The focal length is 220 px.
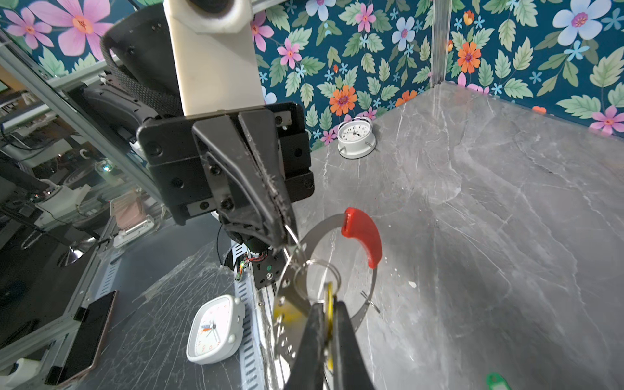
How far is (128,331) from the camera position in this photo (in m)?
0.469

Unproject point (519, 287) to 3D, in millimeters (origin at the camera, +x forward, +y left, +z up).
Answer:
(334, -292, -143)

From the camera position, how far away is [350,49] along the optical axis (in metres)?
0.681

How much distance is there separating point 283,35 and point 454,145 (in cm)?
53.0

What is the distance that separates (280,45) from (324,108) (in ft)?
0.729

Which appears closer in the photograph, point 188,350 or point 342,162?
point 188,350

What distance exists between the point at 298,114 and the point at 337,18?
0.606 metres

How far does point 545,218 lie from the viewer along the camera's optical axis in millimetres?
387

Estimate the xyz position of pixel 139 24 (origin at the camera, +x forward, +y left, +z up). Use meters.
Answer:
(0.155, 0.134, 0.109)

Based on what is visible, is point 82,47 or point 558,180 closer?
point 558,180

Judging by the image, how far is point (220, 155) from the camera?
10.4 cm

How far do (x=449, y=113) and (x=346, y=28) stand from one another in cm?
38.5

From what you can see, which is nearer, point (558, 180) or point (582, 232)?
point (582, 232)

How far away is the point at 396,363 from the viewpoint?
12.41 inches

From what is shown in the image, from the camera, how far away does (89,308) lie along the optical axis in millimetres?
530

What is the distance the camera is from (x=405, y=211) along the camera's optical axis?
479 millimetres

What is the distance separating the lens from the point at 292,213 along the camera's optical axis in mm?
87
